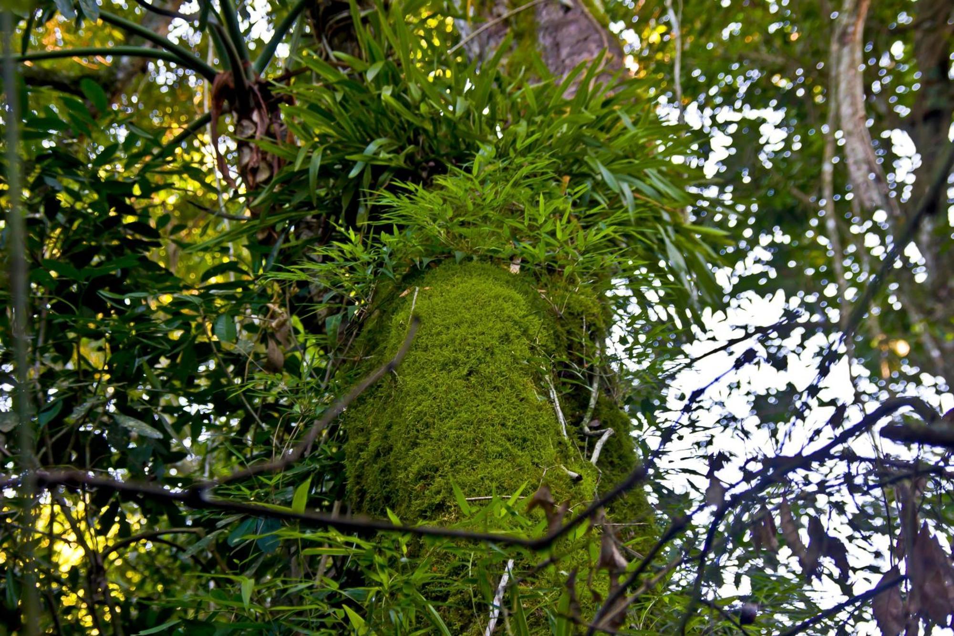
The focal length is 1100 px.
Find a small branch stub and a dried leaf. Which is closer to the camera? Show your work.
Small branch stub: at (557, 407), depth ≈ 229.6 cm
Dried leaf: at (791, 531), depth ≈ 155.1 cm
Compare the depths: 155.1 < 229.6
Closer: dried leaf
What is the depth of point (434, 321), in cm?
236.3
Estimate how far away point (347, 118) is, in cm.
294.2
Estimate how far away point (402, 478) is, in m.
2.153
